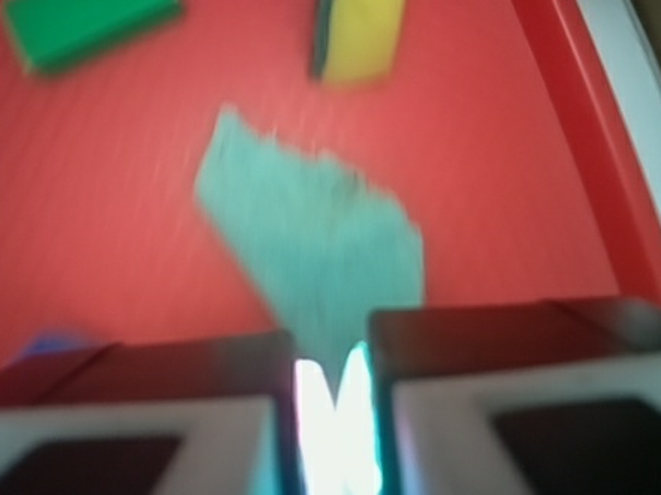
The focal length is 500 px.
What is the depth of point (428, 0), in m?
0.196
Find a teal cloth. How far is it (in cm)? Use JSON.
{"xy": [326, 244], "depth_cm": 17.7}
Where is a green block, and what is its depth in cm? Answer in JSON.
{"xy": [87, 6], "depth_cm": 16.9}
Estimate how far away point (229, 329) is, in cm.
18.2
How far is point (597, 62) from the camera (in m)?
0.186
